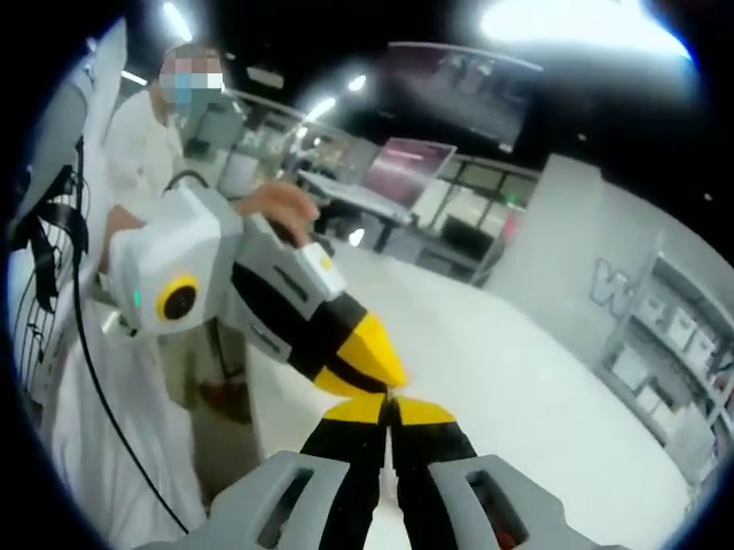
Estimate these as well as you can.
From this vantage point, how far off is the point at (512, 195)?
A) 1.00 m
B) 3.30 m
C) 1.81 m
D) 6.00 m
B
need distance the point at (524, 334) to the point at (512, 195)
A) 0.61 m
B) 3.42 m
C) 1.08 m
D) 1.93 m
B
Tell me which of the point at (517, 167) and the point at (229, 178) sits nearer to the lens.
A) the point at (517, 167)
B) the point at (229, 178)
B
